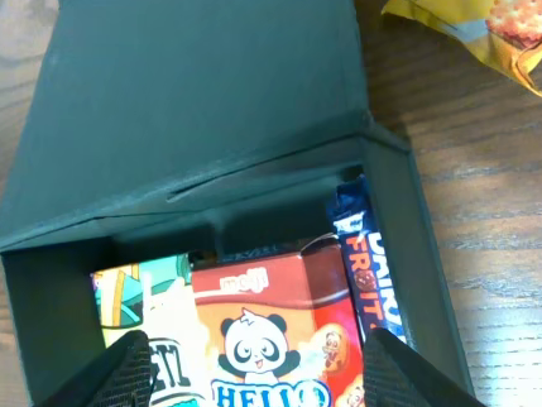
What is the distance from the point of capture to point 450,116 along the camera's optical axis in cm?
18.3

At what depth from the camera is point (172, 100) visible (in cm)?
16.8

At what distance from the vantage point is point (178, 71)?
0.572ft

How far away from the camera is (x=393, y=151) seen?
0.16 metres

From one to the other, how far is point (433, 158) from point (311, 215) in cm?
6.3

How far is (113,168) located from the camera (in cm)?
17.2

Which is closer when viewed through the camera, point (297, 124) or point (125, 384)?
point (125, 384)

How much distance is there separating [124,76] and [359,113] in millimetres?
129

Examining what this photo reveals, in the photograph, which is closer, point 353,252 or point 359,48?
point 359,48

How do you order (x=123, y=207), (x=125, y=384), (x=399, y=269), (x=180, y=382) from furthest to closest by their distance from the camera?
(x=180, y=382), (x=123, y=207), (x=399, y=269), (x=125, y=384)

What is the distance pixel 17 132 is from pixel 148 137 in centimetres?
21.6

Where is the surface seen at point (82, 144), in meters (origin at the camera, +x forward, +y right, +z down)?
(0.193, -0.091, -0.028)

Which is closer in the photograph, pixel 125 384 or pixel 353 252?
pixel 125 384

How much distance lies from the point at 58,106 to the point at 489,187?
221 mm

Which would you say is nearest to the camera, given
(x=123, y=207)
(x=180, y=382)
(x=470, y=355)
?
(x=123, y=207)

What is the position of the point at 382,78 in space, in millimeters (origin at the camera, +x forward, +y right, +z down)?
(195, 52, -58)

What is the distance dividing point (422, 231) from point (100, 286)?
18.5 cm

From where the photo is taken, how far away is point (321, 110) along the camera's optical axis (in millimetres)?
126

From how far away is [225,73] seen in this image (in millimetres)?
157

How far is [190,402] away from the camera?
21.0 centimetres

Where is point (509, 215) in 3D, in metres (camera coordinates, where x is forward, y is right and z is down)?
(0.175, 0.100, 0.005)

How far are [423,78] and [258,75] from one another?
0.08m

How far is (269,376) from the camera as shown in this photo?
0.17 metres
